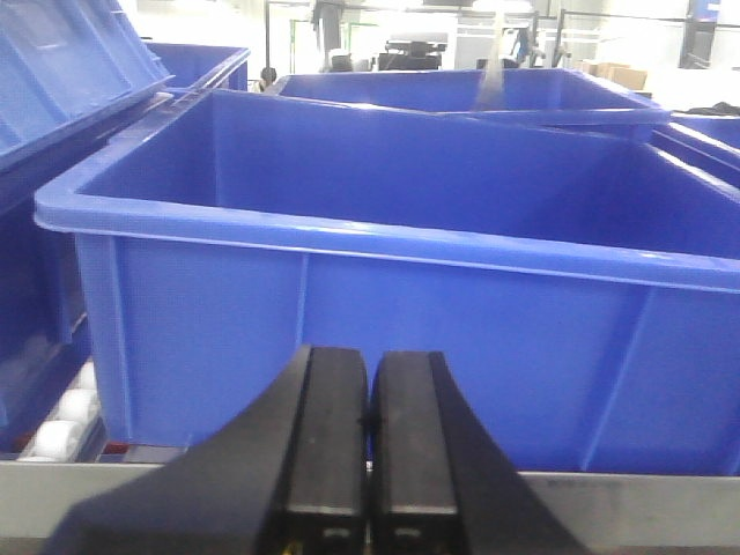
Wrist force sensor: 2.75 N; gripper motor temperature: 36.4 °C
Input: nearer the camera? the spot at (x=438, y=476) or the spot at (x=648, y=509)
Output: spot at (x=438, y=476)
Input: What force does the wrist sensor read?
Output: 2.75 N
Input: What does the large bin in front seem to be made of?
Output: Plastic
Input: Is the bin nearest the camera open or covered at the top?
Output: Open at the top
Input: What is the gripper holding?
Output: Nothing
